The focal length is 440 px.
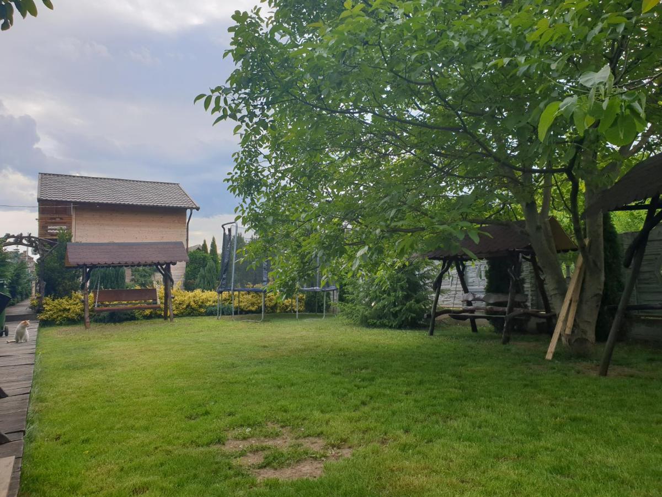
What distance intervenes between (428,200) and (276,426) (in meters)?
3.45

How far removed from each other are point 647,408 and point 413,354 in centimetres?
328

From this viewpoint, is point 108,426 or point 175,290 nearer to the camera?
point 108,426

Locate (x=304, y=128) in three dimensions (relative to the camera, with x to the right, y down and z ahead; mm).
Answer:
(-306, -1401, 5141)

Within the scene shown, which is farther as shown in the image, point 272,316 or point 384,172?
point 272,316

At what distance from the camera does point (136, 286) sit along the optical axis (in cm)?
1714

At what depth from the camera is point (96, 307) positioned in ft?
38.1

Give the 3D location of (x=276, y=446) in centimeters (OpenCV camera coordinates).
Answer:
(-37, 134, 298)

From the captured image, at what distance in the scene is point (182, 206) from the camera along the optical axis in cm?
2191

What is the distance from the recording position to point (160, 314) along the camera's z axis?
1362 cm

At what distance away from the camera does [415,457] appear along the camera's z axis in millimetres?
2688

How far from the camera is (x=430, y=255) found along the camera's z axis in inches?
348

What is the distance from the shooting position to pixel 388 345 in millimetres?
7605

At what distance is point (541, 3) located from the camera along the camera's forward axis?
419 centimetres

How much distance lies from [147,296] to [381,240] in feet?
32.1

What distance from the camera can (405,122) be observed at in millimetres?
4469

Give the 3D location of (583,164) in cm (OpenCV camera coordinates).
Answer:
(297, -98, 517)

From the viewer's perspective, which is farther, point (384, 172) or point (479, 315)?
point (479, 315)

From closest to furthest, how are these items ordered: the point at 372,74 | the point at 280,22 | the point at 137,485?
the point at 137,485 → the point at 372,74 → the point at 280,22

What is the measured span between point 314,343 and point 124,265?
22.7 feet

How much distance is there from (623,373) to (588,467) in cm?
325

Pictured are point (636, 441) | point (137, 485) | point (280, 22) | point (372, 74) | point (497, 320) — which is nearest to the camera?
point (137, 485)

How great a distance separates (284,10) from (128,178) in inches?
818
